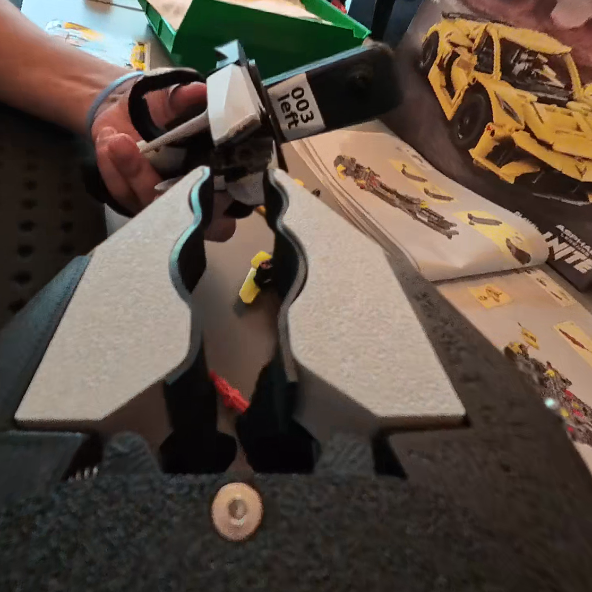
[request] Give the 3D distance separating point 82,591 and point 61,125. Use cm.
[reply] Roughly 35.8 cm
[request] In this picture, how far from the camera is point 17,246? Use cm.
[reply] Roughly 23.5 cm
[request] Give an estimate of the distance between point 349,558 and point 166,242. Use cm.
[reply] Roughly 6.8 cm
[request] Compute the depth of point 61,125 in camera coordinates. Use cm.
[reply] Roughly 31.1 cm
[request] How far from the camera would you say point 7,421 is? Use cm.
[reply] Roughly 6.3 cm
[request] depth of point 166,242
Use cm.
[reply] Roughly 9.5 cm
